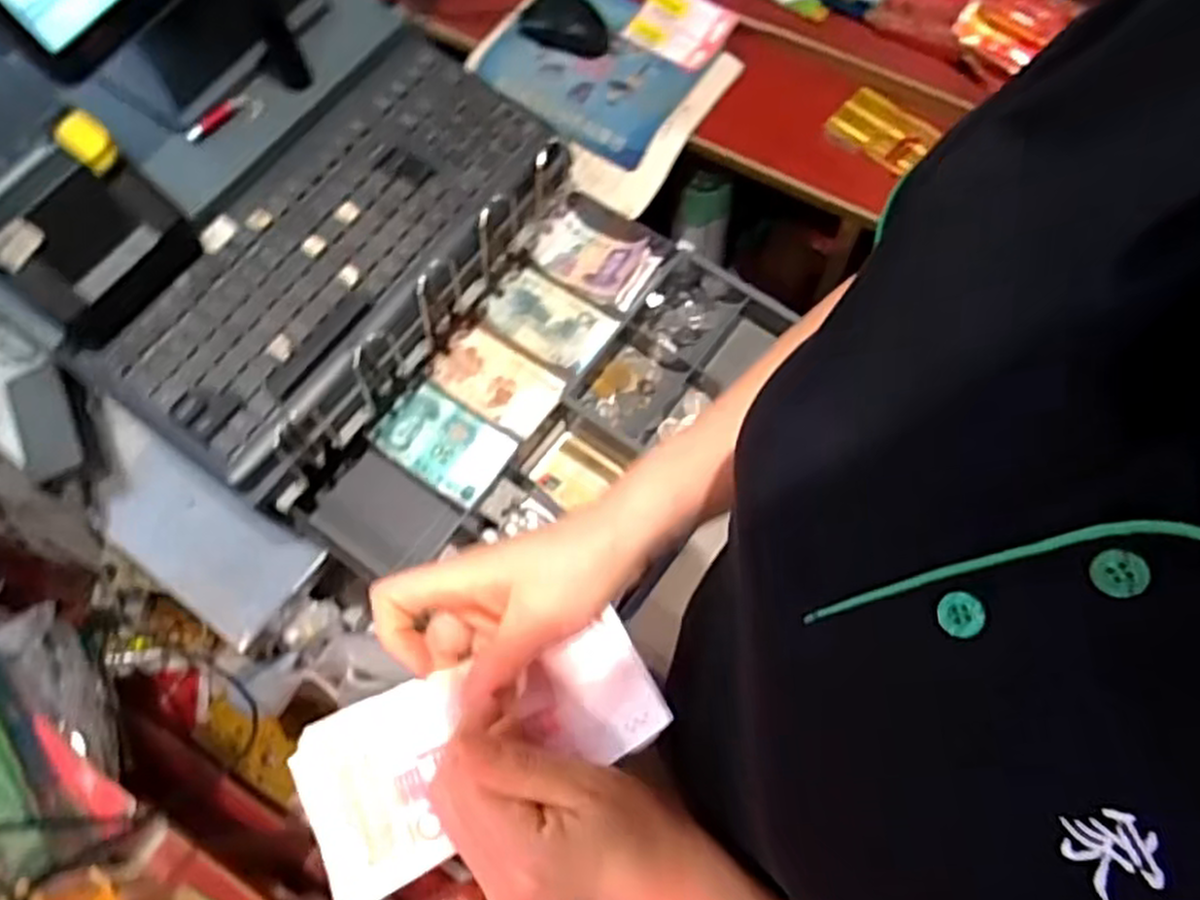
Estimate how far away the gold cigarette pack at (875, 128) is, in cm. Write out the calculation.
Edges: (840, 105), (923, 158)
True size ≈ 9.4 cm
Apparent size = √((923 − 840)² + (158 − 105)²) = 98 px
Focal length ≈ 770 px
Distance from the camera = focal length × true size ÷ apparent size = 770 × 9.4 ÷ 98 = 73.9 cm
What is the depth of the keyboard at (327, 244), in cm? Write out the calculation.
Edges: (491, 91), (183, 449)
True size ≈ 37.5 cm
Apparent size = √((491 − 183)² + (449 − 91)²) = 472 px
Distance from the camera = focal length × true size ÷ apparent size = 770 × 37.5 ÷ 472 = 61.2 cm
